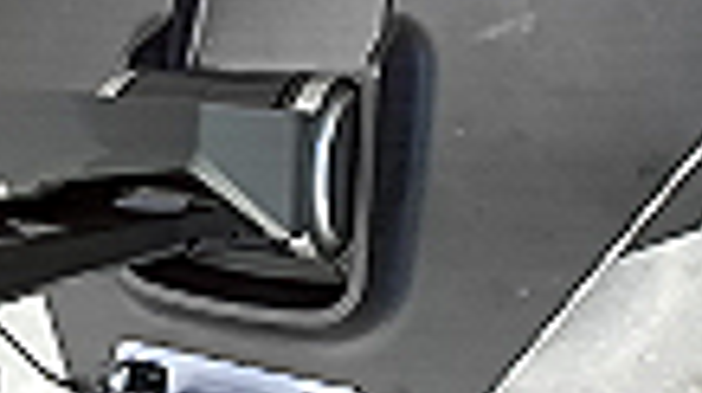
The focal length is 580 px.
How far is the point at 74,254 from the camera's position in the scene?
238 millimetres

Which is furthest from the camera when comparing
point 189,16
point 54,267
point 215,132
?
point 189,16

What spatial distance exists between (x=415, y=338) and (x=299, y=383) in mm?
95

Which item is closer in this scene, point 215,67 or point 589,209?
point 589,209

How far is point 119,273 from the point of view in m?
0.48

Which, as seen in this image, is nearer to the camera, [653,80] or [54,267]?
[54,267]

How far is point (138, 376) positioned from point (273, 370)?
0.13m

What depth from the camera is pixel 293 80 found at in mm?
358

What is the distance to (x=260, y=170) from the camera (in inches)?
12.24

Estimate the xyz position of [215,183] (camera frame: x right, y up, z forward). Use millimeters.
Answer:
(-66, 6, 290)

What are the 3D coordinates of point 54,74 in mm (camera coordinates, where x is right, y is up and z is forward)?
(-267, 111, 535)

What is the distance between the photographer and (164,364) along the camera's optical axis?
18.78 inches

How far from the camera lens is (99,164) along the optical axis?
0.22m

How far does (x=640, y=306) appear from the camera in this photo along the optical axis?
63.3cm

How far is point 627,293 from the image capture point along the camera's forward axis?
0.64 meters

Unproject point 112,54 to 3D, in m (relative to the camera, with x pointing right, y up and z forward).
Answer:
(-0.206, 0.124, 0.512)

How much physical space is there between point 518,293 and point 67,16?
1.496 ft

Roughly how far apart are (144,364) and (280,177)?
0.25 meters

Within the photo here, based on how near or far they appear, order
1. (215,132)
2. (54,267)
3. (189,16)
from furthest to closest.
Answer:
(189,16)
(215,132)
(54,267)

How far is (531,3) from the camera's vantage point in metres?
0.38

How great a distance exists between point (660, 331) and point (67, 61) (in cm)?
66.0

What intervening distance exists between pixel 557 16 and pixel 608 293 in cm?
38.2

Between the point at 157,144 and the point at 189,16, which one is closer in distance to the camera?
the point at 157,144
